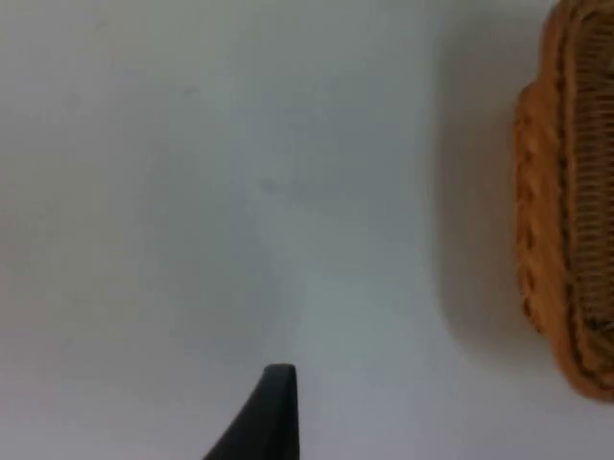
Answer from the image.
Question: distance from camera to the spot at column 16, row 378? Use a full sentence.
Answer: From the lens, the spot at column 16, row 378 is about 26.6 cm away.

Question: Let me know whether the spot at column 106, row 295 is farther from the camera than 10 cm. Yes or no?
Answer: Yes

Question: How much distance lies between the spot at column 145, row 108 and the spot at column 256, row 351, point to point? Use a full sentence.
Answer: The vector from the spot at column 145, row 108 to the spot at column 256, row 351 has a length of 13.3 cm.

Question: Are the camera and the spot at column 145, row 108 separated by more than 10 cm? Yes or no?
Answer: Yes

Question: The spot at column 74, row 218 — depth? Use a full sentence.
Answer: From the viewpoint of this photo, the spot at column 74, row 218 is 27.9 cm away.

